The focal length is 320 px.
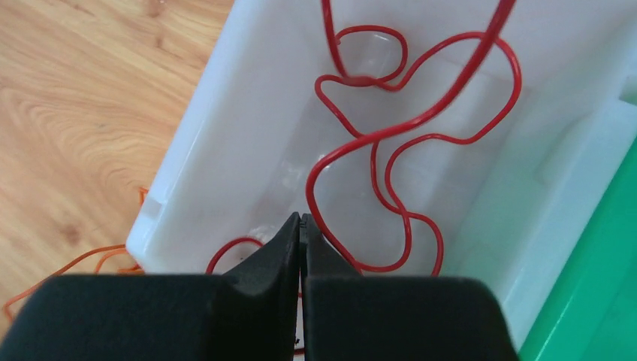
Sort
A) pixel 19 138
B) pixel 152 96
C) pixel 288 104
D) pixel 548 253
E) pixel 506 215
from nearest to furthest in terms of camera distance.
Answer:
pixel 548 253, pixel 506 215, pixel 288 104, pixel 152 96, pixel 19 138

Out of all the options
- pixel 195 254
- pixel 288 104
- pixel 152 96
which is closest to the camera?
pixel 195 254

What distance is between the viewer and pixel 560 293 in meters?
0.080

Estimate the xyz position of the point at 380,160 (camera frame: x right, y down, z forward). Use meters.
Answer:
(0.034, -0.009, 0.168)

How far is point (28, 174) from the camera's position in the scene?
0.748ft

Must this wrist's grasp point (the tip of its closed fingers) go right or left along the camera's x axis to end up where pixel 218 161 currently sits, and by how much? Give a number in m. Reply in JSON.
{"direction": "left", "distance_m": 0.029}

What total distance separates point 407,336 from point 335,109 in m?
0.154

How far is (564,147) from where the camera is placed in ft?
0.286

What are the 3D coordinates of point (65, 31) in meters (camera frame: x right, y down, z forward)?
(-0.177, -0.104, 0.227)

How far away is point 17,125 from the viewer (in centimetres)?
23.3

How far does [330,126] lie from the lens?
0.175 m

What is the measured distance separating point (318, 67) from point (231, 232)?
9.6 cm

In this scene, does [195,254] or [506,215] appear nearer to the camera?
[506,215]

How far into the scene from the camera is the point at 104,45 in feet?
0.715

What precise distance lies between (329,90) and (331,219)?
7.0cm

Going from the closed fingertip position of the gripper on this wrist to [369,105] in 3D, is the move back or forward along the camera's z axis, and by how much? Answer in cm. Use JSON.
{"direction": "forward", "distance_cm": 2.1}

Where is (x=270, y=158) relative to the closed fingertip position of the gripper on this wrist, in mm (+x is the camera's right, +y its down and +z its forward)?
(-17, -30, 14)

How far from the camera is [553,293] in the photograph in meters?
0.082

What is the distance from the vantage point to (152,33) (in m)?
0.209

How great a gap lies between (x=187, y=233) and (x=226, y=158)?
0.031m

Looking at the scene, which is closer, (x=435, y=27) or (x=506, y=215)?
(x=506, y=215)

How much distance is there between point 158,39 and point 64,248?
15.4cm

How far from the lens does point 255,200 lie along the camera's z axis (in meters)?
0.172

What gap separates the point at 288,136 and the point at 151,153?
9.4 cm

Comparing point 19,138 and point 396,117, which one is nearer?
point 396,117

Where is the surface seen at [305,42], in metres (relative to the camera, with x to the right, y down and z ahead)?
(-0.004, -0.058, 0.137)

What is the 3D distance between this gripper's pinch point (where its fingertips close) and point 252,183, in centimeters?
3.1
